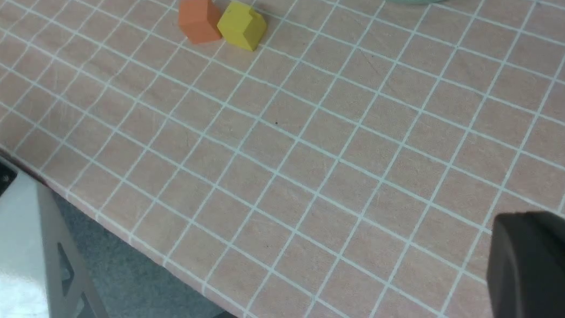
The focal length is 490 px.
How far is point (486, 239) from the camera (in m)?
0.414
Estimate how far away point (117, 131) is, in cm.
53.8
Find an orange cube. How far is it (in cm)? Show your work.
Location: (200, 13)
Edges: (178, 23), (220, 16)
Span in pixels = sqrt((220 - 178)^2 + (23 - 16)^2) = 43 px
True span ≈ 4.6 cm
Distance from the camera = focal length * true span / span in pixels = 490 * 4.6 / 43 = 52.4 cm
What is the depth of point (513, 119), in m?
0.453
